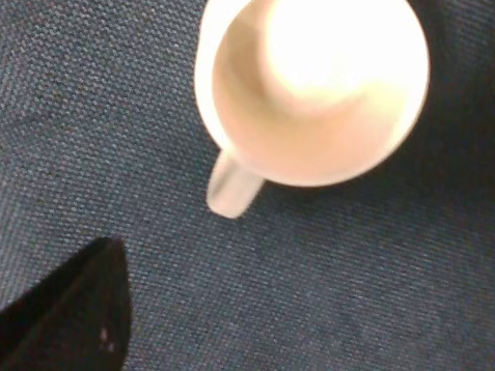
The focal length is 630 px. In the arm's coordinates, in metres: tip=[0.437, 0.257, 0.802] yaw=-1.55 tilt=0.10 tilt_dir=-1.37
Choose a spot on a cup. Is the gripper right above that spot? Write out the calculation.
Cup: pixel (312, 64)
Going straight down, the gripper lands at: (298, 196)
Error right in the image ≈ 0.008 m
Error up in the image ≈ 0.024 m
Image right, in the arm's axes = (cos(yaw), sin(yaw)) = (cos(-1.55), sin(-1.55)) = (0.021, -1.000)
Image up, in the arm's axes = (-sin(yaw), cos(yaw)) = (1.000, 0.021)
Move = error right * image right + error up * image up = 0.008 * (0.021, -1.000) + 0.024 * (1.000, 0.021) = (0.024, -0.007) m
New position = tip + move = (0.437, 0.257) + (0.024, -0.007) = (0.461, 0.250) m
Length of the move = sqrt(0.024^2 + (-0.007)^2) = 0.025 m
Lined up (within 0.02 m)? 0.025 >= 0.02, so no
